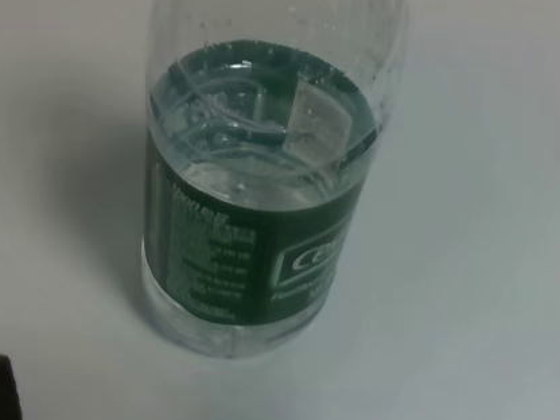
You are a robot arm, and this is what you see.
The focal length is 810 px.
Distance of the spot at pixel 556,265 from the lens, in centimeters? around 29.2 centimeters
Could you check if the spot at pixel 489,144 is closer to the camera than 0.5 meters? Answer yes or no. yes
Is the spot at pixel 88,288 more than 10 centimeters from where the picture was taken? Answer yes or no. yes
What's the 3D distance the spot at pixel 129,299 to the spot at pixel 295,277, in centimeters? around 6.6 centimeters
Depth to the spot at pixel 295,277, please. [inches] around 8.4 inches
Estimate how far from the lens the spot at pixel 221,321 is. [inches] around 8.9 inches
